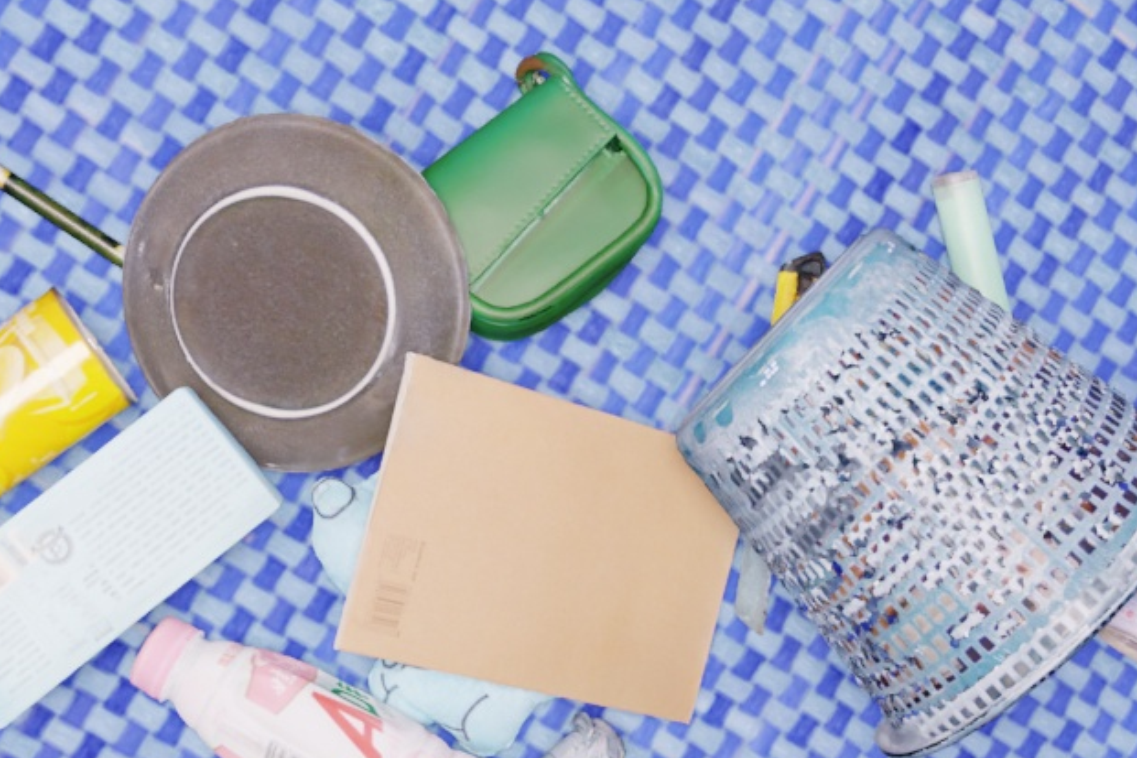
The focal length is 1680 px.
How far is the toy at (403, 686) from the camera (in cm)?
87.3
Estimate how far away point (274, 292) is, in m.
0.816
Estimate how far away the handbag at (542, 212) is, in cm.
86.8
